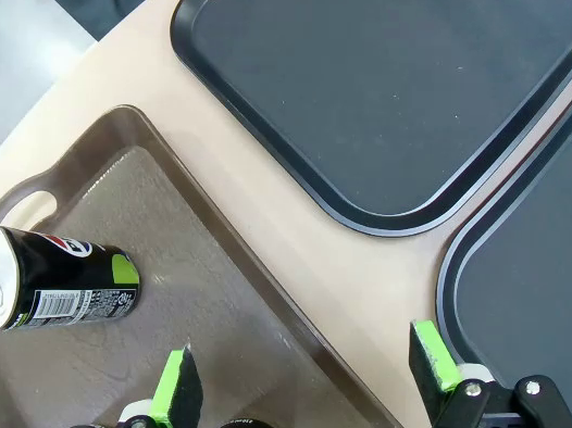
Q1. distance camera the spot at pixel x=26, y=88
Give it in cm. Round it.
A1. Somewhere near 104 centimeters.

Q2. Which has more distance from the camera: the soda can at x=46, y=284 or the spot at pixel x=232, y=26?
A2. The spot at pixel x=232, y=26, by depth.

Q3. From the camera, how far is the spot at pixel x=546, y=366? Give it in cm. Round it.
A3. Maybe 21 centimeters.

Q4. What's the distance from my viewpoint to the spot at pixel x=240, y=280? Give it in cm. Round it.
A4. It's roughly 25 centimeters from the lens.

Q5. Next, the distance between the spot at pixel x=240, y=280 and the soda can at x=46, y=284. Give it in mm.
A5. approx 121 millimeters

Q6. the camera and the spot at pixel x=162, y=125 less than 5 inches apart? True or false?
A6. false

